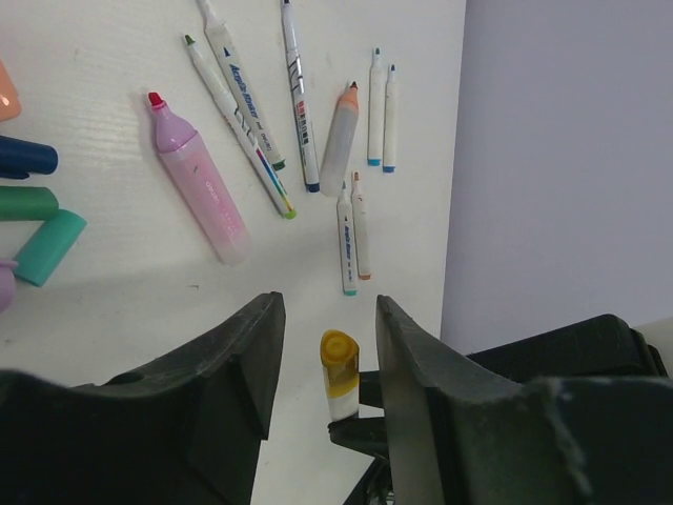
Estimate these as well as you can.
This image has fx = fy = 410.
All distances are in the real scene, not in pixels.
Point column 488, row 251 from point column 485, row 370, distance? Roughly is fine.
73 cm.

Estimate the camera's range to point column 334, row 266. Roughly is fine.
38 cm.

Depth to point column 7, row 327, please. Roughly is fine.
15 cm.

